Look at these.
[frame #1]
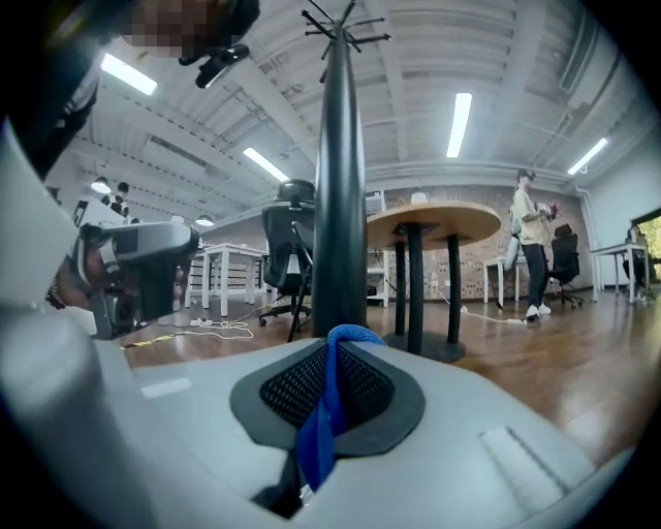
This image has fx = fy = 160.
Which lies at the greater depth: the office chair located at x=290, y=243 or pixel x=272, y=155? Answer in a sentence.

Pixel x=272, y=155 lies farther out.

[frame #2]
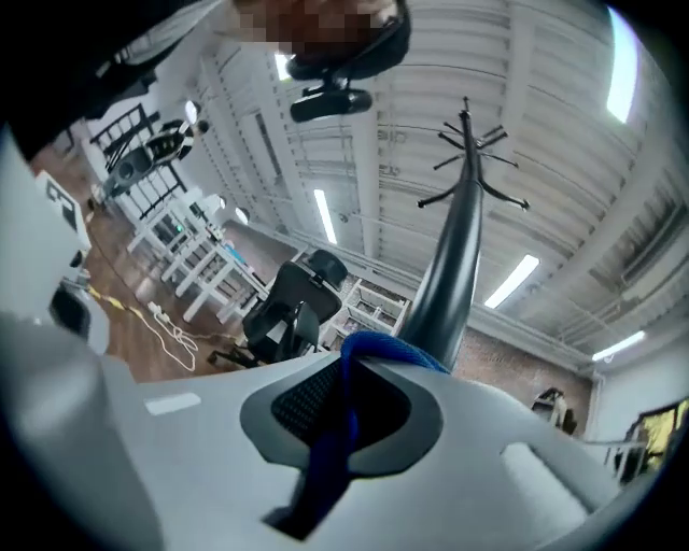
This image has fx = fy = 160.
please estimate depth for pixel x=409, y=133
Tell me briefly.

Around 1.6 m.

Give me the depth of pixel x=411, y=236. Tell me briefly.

2.8 m or so.

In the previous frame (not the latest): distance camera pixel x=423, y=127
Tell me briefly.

2.0 m from the camera.

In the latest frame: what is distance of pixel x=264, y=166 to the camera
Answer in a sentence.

It's about 3.0 m away.

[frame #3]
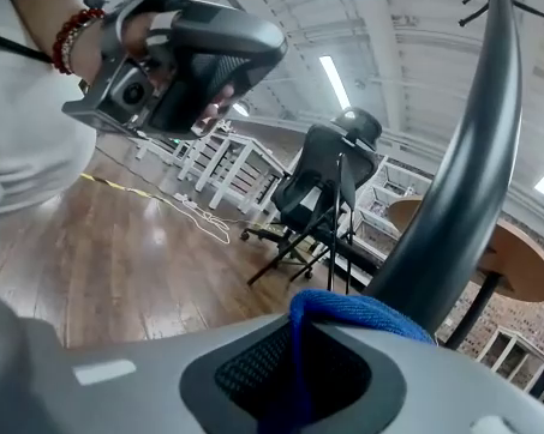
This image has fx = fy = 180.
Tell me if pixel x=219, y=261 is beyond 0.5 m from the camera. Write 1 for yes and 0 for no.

1

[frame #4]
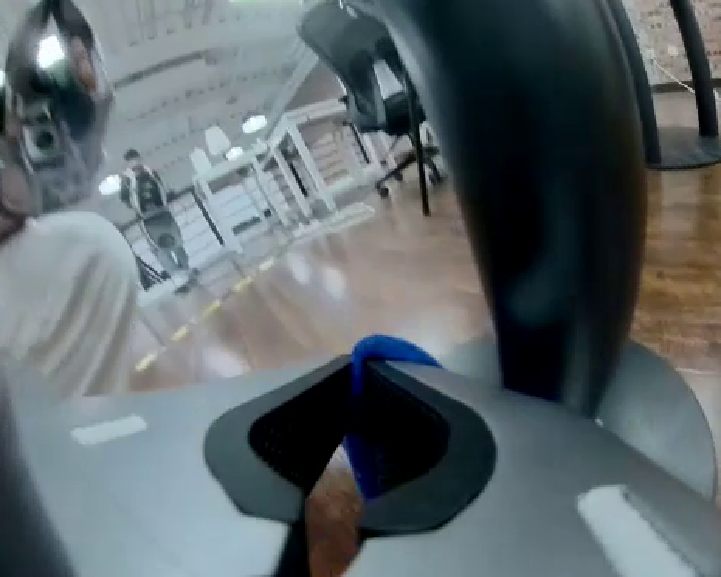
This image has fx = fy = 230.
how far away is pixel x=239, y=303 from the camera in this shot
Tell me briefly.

0.8 m from the camera.

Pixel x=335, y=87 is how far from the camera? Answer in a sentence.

I'd say 3.2 m.

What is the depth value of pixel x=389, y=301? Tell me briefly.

Roughly 0.5 m.

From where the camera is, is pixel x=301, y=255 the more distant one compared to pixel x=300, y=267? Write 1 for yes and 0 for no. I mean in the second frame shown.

1

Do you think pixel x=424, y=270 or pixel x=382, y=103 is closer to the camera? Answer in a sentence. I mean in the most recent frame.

That would be pixel x=424, y=270.

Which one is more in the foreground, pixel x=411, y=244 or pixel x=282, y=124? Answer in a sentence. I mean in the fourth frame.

The nearer one is pixel x=411, y=244.

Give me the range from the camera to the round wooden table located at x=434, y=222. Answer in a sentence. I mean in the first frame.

That's 0.7 m.

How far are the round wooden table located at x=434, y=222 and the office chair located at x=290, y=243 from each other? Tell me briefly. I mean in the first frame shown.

approx 1.0 m

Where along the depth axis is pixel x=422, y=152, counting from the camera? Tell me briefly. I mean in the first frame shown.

Maybe 2.6 m.

